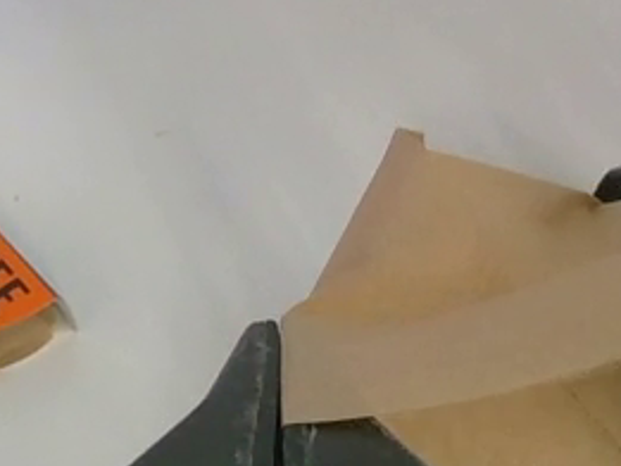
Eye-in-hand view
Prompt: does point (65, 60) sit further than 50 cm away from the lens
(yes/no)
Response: yes

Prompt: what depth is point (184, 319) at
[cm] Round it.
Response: 57 cm

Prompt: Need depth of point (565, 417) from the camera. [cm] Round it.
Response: 16 cm

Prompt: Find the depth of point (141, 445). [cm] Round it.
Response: 53 cm

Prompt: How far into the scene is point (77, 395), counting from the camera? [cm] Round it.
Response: 54 cm

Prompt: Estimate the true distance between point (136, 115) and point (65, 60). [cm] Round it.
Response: 7 cm

